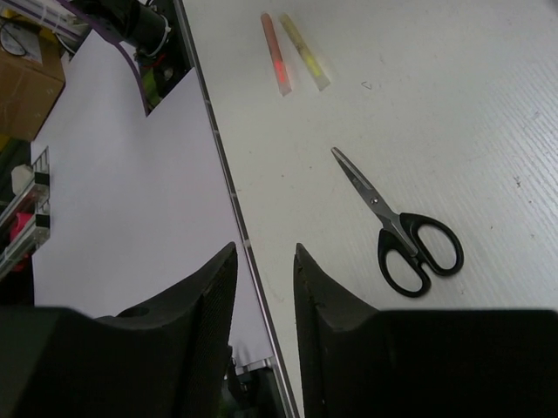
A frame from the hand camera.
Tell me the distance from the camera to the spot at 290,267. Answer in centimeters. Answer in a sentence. The range from the camera to the spot at 290,267 is 34.8 centimetres.
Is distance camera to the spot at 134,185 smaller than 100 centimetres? yes
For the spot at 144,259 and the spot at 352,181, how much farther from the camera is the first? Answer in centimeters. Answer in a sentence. The extra depth of the spot at 144,259 over the spot at 352,181 is 18.5 centimetres.
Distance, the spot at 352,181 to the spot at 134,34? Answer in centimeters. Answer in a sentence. The spot at 352,181 and the spot at 134,34 sit about 40.0 centimetres from each other.
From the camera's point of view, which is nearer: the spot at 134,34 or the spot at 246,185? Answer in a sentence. Checking the spot at 134,34 against the spot at 246,185, the one with less depth is the spot at 246,185.
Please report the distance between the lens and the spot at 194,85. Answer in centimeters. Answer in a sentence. The spot at 194,85 sits 48.6 centimetres from the camera.
